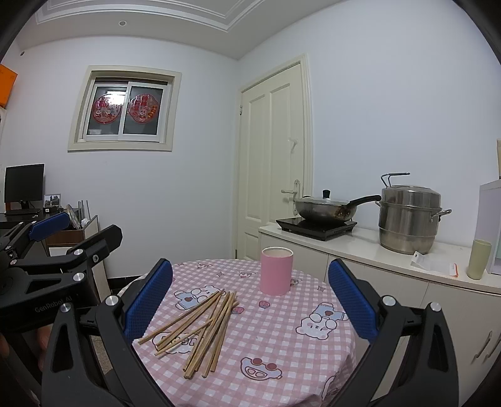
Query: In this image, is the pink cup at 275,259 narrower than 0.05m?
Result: No
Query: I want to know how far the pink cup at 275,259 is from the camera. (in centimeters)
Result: About 43.6cm
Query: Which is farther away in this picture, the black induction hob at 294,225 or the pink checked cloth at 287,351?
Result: The black induction hob
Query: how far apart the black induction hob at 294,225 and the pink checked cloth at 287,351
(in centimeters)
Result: About 60.3cm
